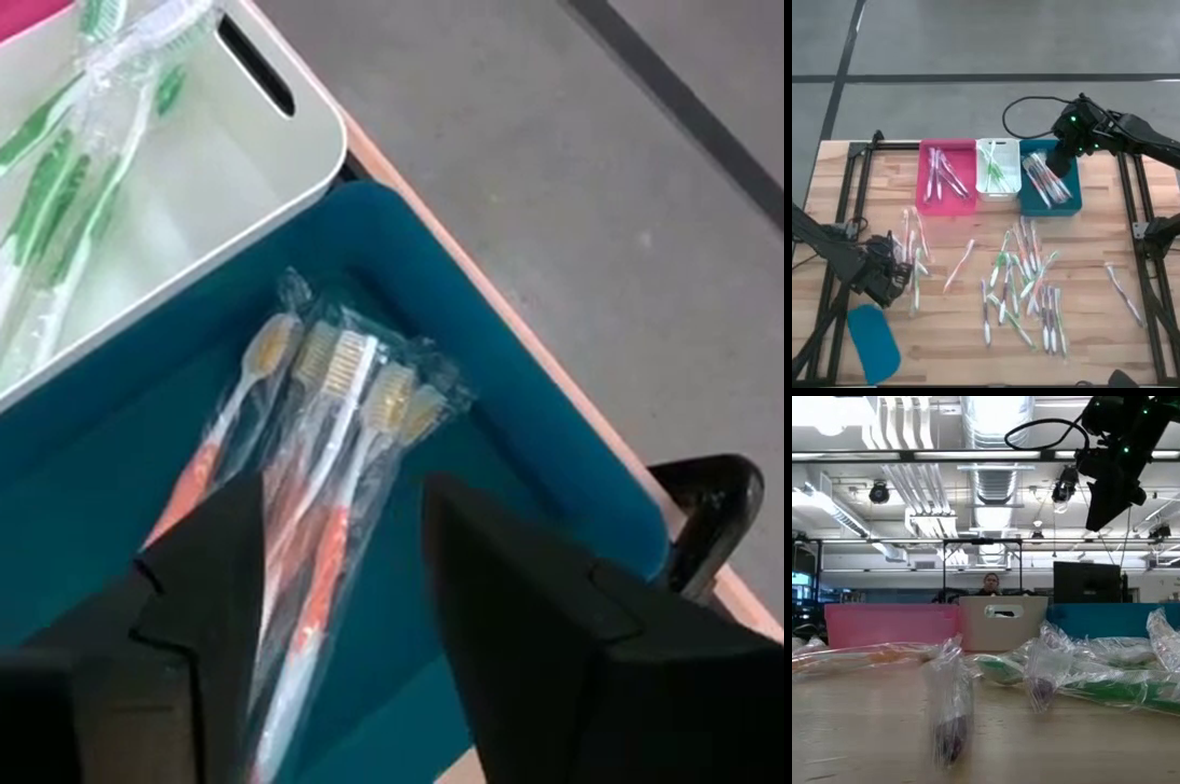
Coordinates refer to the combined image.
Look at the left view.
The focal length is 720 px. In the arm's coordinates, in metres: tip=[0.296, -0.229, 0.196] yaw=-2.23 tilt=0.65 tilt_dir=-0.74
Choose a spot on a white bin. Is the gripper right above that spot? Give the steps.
White bin: at (230, 177)
Where the gripper would land: (287, 569)
Gap right in the picture ≈ -0.029 m
Gap up in the picture ≈ 0.181 m
Picture right, in the arm's axes = (cos(yaw), sin(yaw)) = (cos(-2.23), sin(-2.23)) = (-0.612, -0.790)
Picture up, in the arm's axes = (-sin(yaw), cos(yaw)) = (0.790, -0.612)
Move = gap right * picture right + gap up * picture up = -0.029 * (-0.612, -0.790) + 0.181 * (0.790, -0.612) = (0.161, -0.088) m
New position = tip + move = (0.296, -0.229) + (0.161, -0.088) = (0.457, -0.317) m
Distance to move = sqrt(0.161^2 + (-0.088)^2) = 0.183 m
Lined up (within 0.02 m)? 0.183 >= 0.02, so no
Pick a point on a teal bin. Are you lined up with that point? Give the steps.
Teal bin: at (33, 543)
Where the gripper would land: (287, 569)
Gap right in the picture ≈ -0.104 m
Gap up in the picture ≈ 0.009 m
Picture right, in the arm's axes = (cos(yaw), sin(yaw)) = (cos(-2.23), sin(-2.23)) = (-0.612, -0.790)
Picture up, in the arm's axes = (-sin(yaw), cos(yaw)) = (0.790, -0.612)
Move = gap right * picture right + gap up * picture up = -0.104 * (-0.612, -0.790) + 0.009 * (0.790, -0.612) = (0.071, 0.077) m
New position = tip + move = (0.296, -0.229) + (0.071, 0.077) = (0.367, -0.152) m
Distance to move = sqrt(0.071^2 + 0.077^2) = 0.105 m
Lined up (within 0.02 m)? 0.105 >= 0.02, so no
